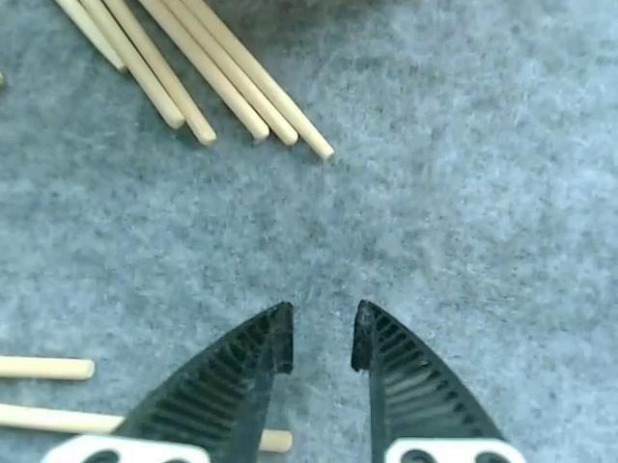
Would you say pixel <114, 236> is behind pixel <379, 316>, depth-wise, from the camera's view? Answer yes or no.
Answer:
Yes
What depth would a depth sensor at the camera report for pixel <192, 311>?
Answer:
Approx. 136 millimetres
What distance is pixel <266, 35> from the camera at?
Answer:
Approx. 150 millimetres
